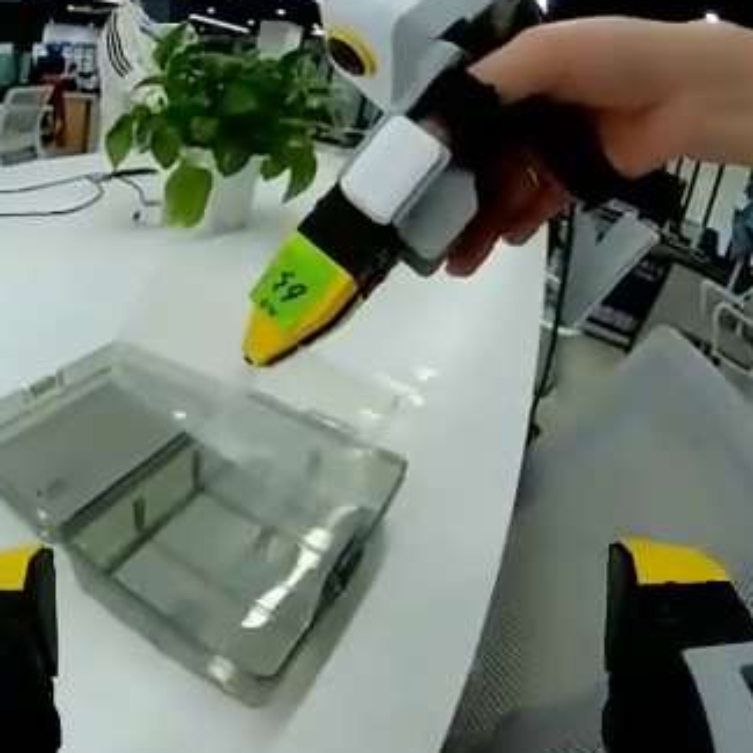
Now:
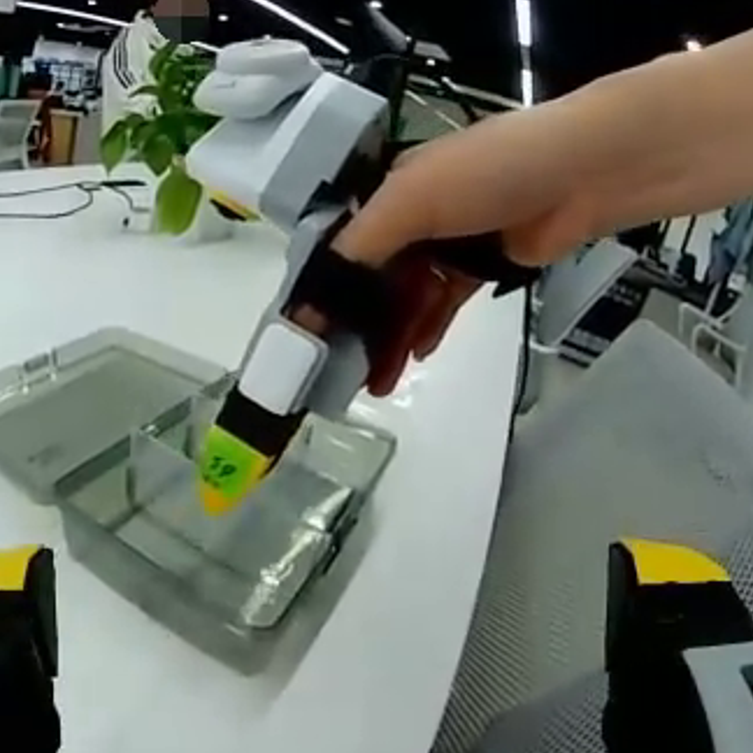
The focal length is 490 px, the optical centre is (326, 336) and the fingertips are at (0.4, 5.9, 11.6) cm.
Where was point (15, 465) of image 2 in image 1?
[22, 500]
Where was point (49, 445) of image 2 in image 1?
[57, 477]
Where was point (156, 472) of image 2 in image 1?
[164, 501]
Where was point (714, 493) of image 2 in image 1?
[728, 520]
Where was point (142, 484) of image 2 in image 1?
[150, 514]
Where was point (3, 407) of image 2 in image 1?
[10, 433]
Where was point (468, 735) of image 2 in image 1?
[479, 733]
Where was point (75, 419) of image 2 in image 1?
[82, 446]
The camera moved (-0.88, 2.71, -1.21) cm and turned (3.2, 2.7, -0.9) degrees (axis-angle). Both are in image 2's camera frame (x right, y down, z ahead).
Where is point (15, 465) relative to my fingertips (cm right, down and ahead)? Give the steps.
Match in image 1: (22, 500)
Lens distortion: too large to triangulate
Depth by eye ≈ 20.3 cm
Right of the camera ≈ -15.6 cm
Down from the camera ≈ 6.5 cm
Offset = (right, down, depth) - fingertips = (-15.6, 6.5, 20.3) - (0.4, 5.9, 11.6) = (-16.0, 0.6, 8.7) cm
Between the fingers? no
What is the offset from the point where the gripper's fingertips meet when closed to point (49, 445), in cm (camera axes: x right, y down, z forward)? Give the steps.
Match in image 1: (57, 477)
Lens distortion: too large to triangulate
Depth by eye ≈ 22.9 cm
Right of the camera ≈ -14.9 cm
Down from the camera ≈ 5.9 cm
Offset = (right, down, depth) - fingertips = (-14.9, 5.9, 22.9) - (0.4, 5.9, 11.6) = (-15.3, 0.0, 11.3) cm
Between the fingers? no
